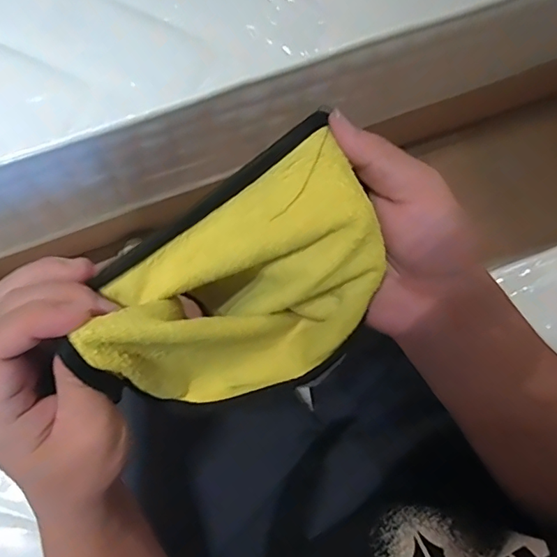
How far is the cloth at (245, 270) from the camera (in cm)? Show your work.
Edge pixels: (81, 380), (357, 177)
True size ~ 18.2 cm
Size in pixels = sqrt((357 - 81)**2 + (380 - 177)**2) = 343 px
Focal length ~ 490 px
Distance = focal length * true size / size in pixels = 490 * 18.2 / 343 = 26.0 cm
